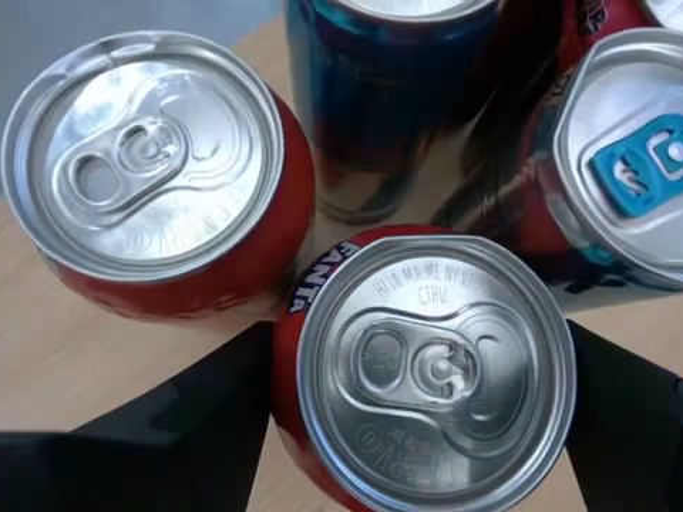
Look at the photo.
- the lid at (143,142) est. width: 5 centimetres
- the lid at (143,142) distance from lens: 9 centimetres
